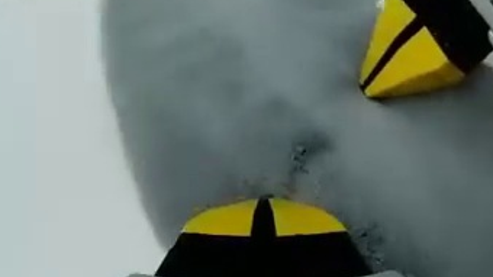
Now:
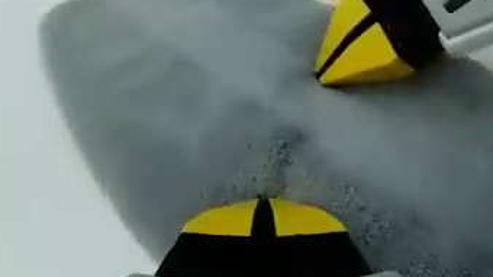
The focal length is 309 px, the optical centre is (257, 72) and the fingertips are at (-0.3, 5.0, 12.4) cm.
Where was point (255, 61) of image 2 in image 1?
[304, 62]
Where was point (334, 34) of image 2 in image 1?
[379, 40]
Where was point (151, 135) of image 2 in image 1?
[188, 129]
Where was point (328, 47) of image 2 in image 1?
[374, 55]
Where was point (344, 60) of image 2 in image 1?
[390, 68]
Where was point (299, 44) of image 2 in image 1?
[348, 44]
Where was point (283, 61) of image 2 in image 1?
[330, 66]
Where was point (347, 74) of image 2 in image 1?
[393, 84]
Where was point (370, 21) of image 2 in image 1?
[417, 25]
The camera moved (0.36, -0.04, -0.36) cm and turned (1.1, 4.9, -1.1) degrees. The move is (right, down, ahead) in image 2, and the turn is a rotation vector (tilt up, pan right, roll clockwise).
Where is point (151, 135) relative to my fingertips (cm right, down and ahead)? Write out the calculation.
Match in image 1: (188, 129)
Lens distortion: small
Without the rotation = (188, 129) rotated by (-1.1, -4.9, 1.1) degrees = (158, 135)
Parallax in x = 158 − 151 = 7 px, too small to triangulate
Depth ≈ 14.9 cm
Right of the camera ≈ -5.4 cm
Down from the camera ≈ 3.2 cm
Offset = (right, down, depth) − fingertips = (-5.4, 3.2, 14.9) − (-0.3, 5.0, 12.4) = (-5.1, -1.8, 2.5) cm
Would the fingertips close on that exact spot? no
